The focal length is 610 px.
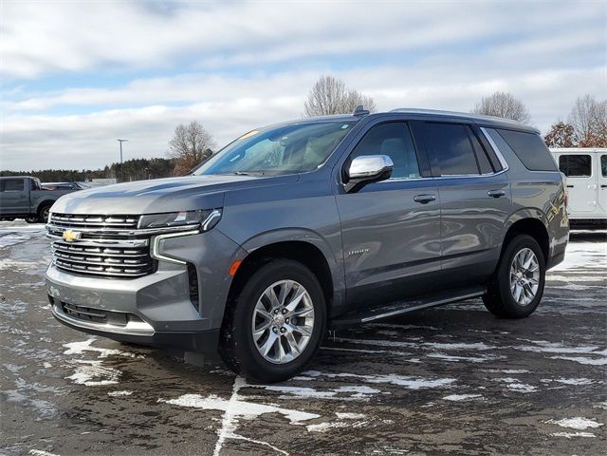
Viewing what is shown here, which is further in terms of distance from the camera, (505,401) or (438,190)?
(438,190)

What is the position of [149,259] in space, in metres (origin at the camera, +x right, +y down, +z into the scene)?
(-0.97, 0.20, 3.83)

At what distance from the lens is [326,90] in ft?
163

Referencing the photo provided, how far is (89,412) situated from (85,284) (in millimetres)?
825

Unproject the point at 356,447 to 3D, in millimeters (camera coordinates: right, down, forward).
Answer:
(281, 1173, 3236)

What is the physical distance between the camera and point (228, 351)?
402cm

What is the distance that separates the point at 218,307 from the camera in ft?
12.8

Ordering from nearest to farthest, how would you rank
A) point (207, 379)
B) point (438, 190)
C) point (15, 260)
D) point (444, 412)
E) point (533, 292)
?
point (444, 412), point (207, 379), point (438, 190), point (533, 292), point (15, 260)

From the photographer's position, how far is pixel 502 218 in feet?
19.4

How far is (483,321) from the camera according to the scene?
243 inches

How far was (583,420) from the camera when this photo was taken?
3.59m

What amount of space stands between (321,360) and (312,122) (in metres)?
2.09

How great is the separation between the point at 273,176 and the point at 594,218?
11.6 metres

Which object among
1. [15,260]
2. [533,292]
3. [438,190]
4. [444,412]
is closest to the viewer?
[444,412]

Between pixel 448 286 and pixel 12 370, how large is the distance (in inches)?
145

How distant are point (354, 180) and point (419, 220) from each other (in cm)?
81

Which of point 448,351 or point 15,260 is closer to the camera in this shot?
point 448,351

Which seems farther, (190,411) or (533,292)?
(533,292)

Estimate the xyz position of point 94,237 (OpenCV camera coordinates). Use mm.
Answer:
(-1390, 60, 4027)

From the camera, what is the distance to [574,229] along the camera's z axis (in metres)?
14.2

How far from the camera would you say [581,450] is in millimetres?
3188

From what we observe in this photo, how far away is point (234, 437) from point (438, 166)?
312 centimetres

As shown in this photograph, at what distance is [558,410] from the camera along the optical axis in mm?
3740
